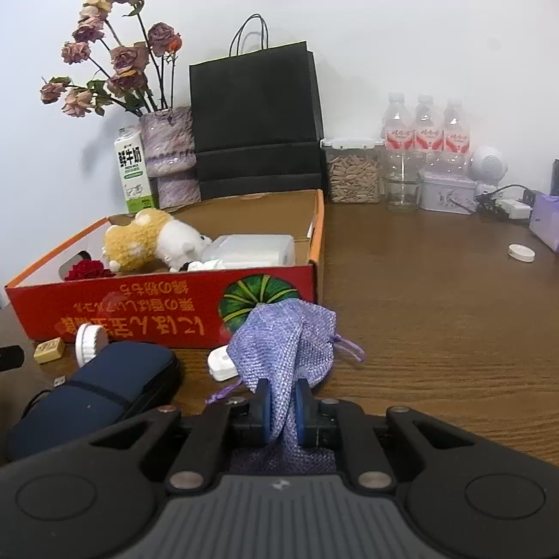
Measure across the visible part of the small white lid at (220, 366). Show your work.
Actual span ≈ 2.5 cm
Opposite edges: (214, 349), (226, 380)
Apparent span = √((226 − 214)² + (380 − 349)²) = 33 px
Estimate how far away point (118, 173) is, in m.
0.771
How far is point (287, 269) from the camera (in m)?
0.204
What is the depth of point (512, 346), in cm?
21.4
